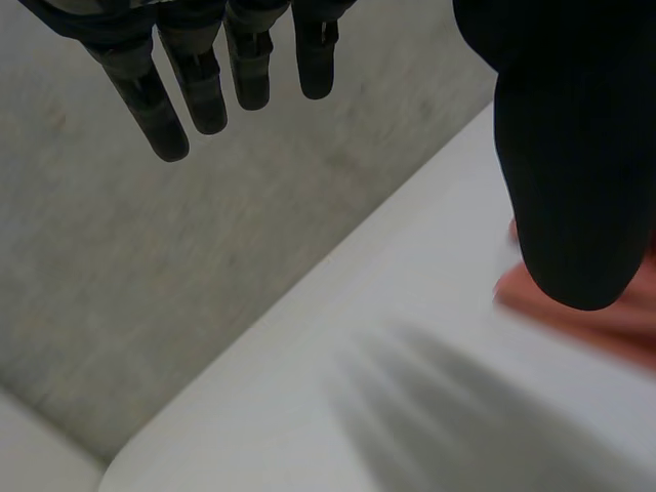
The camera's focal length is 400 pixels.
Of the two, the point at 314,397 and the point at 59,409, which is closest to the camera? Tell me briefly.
The point at 314,397, it seems.

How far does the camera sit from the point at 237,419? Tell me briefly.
It's roughly 41.5 cm from the lens.

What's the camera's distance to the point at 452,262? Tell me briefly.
Roughly 36.6 cm.

